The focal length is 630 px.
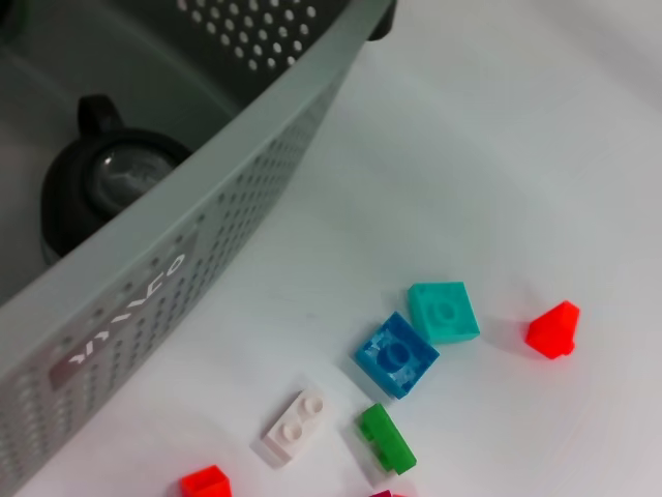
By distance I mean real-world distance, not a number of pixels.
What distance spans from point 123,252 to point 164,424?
0.522ft

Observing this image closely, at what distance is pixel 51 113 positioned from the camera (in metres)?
0.32

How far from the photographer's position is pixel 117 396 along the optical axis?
0.27 m

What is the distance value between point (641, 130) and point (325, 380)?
0.36 m

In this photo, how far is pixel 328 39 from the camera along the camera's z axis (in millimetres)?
184

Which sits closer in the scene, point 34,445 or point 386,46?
point 34,445

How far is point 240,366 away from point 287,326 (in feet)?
0.10

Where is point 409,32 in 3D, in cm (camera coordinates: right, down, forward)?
(6.1, -16.0, 46.1)

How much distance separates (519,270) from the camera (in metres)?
0.38

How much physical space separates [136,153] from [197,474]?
13.6cm

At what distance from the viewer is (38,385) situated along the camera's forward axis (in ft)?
0.52

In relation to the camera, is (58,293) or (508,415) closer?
(58,293)

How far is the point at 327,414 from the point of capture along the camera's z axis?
296mm

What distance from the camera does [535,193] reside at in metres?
0.42

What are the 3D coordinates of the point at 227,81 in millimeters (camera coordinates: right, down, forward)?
(-55, -97, 356)

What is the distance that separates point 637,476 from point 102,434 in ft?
0.90

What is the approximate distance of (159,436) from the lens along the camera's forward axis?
266mm

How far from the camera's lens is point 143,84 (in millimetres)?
349

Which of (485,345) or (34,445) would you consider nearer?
(34,445)

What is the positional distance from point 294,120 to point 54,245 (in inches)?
5.66

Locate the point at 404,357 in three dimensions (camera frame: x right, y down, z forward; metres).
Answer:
(0.040, 0.052, 0.314)

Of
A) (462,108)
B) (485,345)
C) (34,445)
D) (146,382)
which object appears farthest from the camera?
(462,108)

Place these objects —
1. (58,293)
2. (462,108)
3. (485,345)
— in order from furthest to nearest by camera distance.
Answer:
(462,108), (485,345), (58,293)
